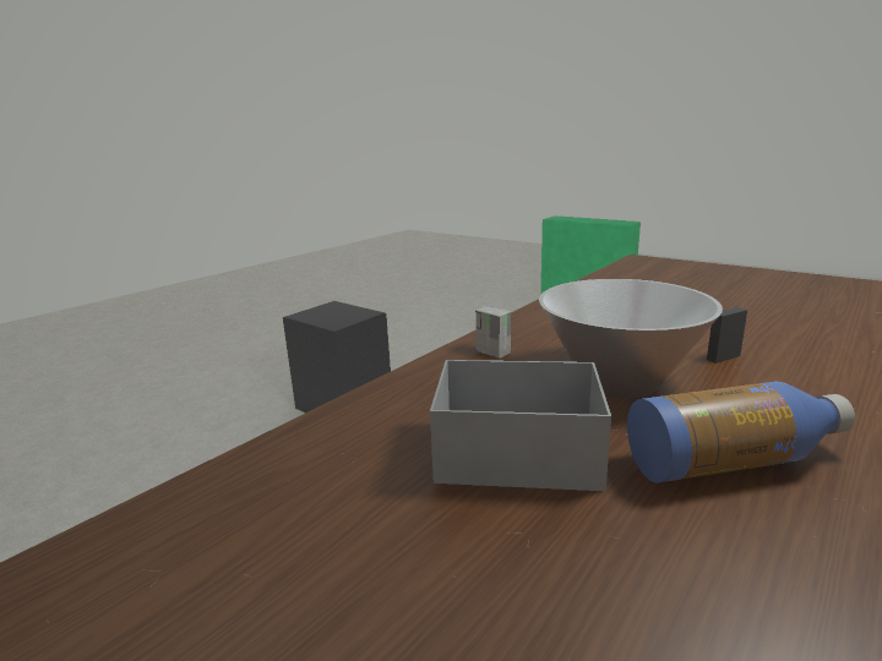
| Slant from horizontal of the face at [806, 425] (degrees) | 66 |
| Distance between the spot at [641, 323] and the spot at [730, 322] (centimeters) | 9.6 |
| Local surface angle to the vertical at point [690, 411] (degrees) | 65 |
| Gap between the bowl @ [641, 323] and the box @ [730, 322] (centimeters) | 4.8 |
